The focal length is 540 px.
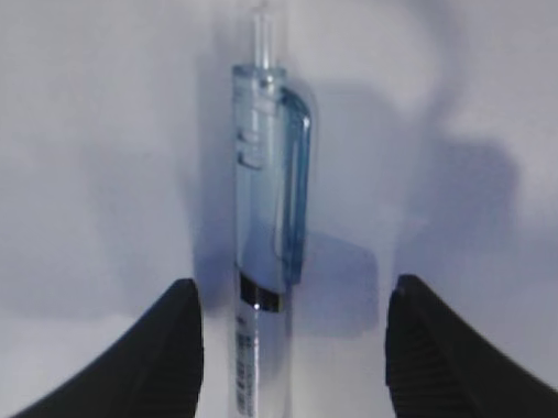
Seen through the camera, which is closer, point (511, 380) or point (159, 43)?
point (511, 380)

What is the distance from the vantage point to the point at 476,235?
120mm

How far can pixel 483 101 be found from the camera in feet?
0.357

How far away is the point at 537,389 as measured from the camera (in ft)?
0.248

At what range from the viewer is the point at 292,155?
0.365 ft

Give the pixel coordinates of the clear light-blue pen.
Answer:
(263,244)

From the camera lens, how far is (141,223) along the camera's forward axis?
125 mm

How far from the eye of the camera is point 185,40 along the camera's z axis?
10.9 cm

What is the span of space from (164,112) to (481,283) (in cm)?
8.1

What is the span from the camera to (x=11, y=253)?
131mm

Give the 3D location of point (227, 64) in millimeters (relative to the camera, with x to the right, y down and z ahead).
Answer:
(-11, -30, 110)

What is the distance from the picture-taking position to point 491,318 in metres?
0.128

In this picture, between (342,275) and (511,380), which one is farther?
(342,275)

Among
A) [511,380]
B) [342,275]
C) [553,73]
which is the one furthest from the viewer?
[342,275]

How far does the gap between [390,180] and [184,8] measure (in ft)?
0.183

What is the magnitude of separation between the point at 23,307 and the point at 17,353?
0.046 ft

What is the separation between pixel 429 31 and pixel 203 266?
0.072 meters

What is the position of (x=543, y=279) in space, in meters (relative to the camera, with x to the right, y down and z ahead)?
(0.060, 0.016, 0.123)
